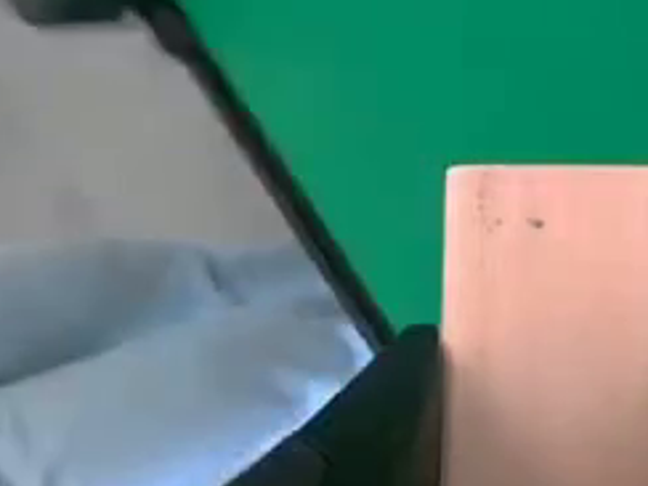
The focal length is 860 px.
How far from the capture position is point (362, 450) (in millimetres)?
72

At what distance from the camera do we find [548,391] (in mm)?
91

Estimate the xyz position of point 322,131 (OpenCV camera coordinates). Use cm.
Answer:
(0.1, -3.8, 29.6)

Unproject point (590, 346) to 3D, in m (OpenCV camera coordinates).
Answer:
(0.030, 0.012, 0.092)

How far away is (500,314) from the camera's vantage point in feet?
0.309

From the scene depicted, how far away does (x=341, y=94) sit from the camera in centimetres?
28.7

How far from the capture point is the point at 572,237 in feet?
0.314

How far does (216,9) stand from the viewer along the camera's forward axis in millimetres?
314

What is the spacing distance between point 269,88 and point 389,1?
0.060m

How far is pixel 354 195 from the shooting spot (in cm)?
29.4

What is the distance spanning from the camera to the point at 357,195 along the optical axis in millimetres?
293

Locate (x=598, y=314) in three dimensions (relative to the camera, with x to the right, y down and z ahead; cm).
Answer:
(3.1, 0.8, 9.3)

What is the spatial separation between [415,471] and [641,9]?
0.177 metres

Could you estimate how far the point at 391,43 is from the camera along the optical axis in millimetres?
270

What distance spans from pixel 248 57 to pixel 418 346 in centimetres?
23.0

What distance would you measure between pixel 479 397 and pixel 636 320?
0.064 feet

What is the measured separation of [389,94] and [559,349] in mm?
193
